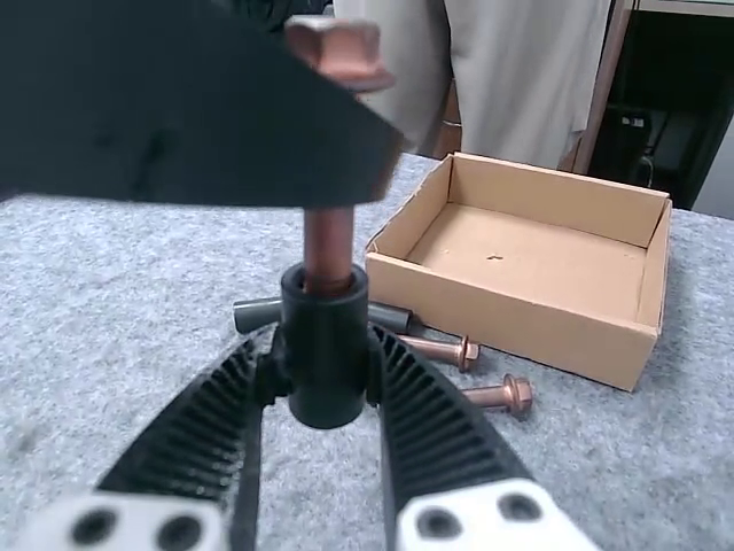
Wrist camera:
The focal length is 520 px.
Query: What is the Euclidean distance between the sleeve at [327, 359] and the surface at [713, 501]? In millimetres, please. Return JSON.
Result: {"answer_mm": 198}
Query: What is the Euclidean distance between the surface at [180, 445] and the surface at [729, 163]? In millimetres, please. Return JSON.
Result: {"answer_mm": 1662}
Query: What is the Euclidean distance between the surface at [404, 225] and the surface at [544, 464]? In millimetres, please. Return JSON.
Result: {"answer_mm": 168}
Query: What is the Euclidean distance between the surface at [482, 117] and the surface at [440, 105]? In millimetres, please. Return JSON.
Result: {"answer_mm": 95}
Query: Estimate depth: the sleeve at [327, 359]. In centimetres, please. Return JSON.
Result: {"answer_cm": 11.7}
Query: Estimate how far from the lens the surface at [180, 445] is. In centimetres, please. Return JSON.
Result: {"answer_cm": 8.9}
